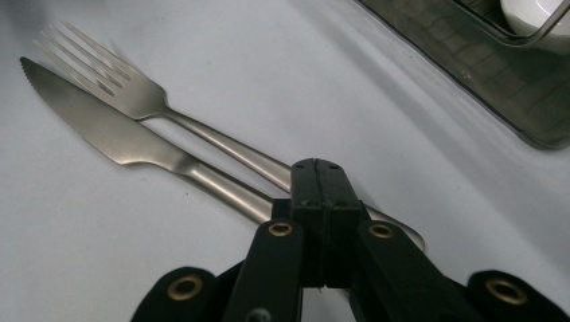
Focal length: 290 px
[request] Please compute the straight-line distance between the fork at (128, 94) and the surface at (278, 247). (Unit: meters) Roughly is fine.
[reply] The 3D distance between the fork at (128, 94) and the surface at (278, 247) comes to 0.13 meters.
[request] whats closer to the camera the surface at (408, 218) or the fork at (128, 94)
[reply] Of the surface at (408, 218) and the fork at (128, 94), the camera is closer to the surface at (408, 218).
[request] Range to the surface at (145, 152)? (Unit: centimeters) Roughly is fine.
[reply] The range from the camera to the surface at (145, 152) is 13 centimeters.
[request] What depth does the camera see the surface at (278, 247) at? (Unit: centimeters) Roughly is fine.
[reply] The surface at (278, 247) is at a depth of 6 centimeters.
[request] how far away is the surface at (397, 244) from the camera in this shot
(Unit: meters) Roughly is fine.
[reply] The z-distance from the camera to the surface at (397, 244) is 0.06 meters.
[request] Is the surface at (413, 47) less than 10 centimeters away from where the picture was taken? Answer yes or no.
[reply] No.
